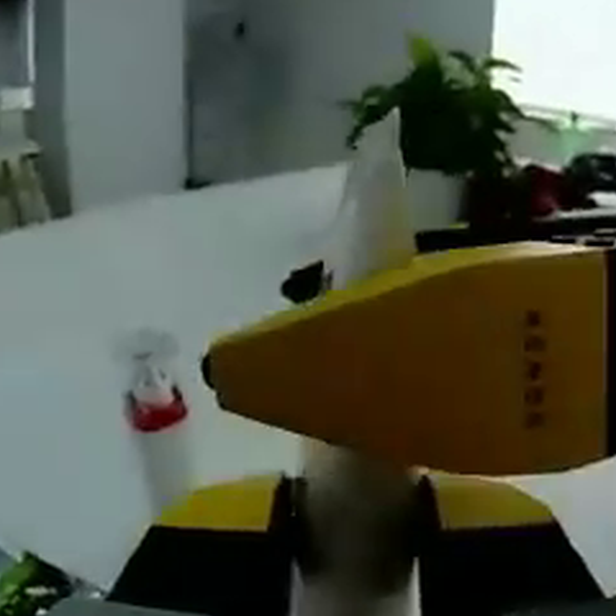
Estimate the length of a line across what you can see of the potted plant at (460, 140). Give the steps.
Actual span ≈ 26.5 cm
Edges: (406, 75), (495, 181)
Span in pixels = √((495 − 406)² + (181 − 75)²) = 138 px
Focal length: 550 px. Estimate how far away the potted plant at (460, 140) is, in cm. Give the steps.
Depth = focal length × actual span / span in pixels = 550 × 26.5 / 138 = 105.6 cm
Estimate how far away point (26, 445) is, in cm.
42.7
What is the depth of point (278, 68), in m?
3.036
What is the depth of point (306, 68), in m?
2.907
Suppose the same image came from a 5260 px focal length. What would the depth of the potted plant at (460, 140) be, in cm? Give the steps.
Depth = focal length × actual span / span in pixels = 5260 × 26.5 / 138 = 1010.1 cm
